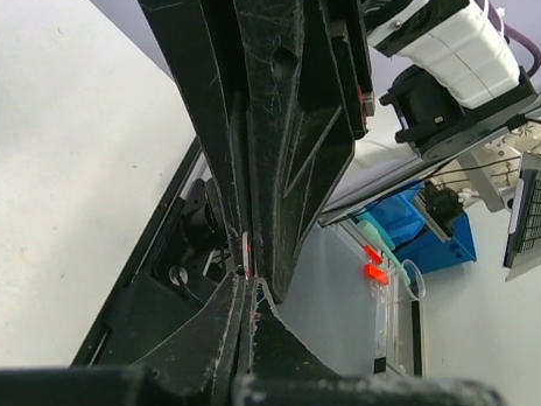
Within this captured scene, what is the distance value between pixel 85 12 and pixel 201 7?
0.662 meters

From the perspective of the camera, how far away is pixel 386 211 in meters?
1.175

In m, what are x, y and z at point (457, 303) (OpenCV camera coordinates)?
(1.101, 0.595, 2.674)

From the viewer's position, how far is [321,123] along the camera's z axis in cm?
18.1

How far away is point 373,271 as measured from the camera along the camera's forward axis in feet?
3.311

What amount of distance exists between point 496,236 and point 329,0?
2.967 meters

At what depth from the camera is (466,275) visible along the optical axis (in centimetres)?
275.6

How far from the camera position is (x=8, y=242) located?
1.553ft

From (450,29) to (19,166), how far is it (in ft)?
1.519

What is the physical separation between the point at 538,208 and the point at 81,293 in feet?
2.136

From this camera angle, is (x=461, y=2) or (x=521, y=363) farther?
(x=521, y=363)

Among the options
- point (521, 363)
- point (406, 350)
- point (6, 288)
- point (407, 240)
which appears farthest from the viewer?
point (406, 350)

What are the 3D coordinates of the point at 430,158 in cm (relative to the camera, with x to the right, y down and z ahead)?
(17.5, -4.8, 50.6)

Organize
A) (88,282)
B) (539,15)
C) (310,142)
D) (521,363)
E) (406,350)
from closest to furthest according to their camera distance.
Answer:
(310,142)
(88,282)
(539,15)
(521,363)
(406,350)

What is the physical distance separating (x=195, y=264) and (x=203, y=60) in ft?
1.674

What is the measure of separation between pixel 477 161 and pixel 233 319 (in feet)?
2.675

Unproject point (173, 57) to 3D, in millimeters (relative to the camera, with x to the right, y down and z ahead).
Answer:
(-32, -48, 154)

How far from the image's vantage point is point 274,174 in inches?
6.02

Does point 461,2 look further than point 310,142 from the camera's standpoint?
Yes

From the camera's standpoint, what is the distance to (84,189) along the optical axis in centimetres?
57.1

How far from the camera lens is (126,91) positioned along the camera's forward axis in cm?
70.0

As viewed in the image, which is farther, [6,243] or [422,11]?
[6,243]

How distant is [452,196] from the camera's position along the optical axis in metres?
1.494
